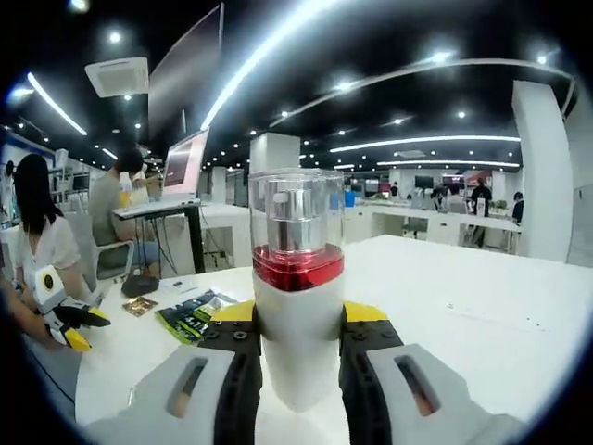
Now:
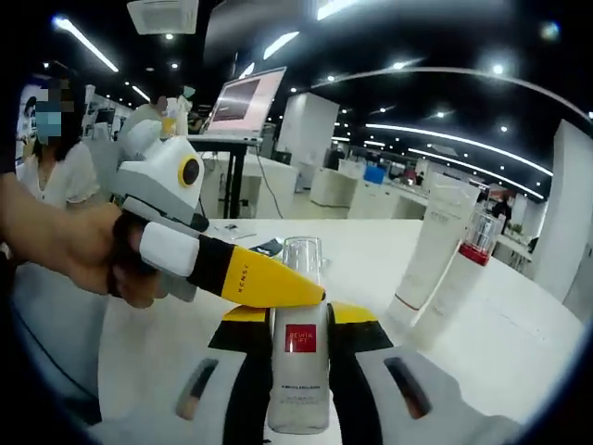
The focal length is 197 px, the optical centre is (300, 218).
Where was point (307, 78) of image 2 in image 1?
[261, 119]
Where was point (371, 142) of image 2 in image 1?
[340, 166]
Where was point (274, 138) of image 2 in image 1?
[245, 183]
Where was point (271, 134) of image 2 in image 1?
[242, 180]
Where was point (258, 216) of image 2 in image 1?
[237, 264]
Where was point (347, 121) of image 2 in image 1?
[312, 152]
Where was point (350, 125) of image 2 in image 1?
[316, 155]
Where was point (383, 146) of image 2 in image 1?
[352, 167]
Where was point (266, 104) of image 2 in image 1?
[197, 167]
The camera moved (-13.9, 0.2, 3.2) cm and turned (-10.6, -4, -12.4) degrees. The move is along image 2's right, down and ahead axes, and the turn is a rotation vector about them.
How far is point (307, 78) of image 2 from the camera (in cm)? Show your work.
In image 1: (261, 119)
Lens distortion: too large to triangulate
Depth by eye ≈ 353.5 cm
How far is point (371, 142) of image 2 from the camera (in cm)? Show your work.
In image 1: (340, 166)
Lens distortion: too large to triangulate
Depth by eye ≈ 504.6 cm
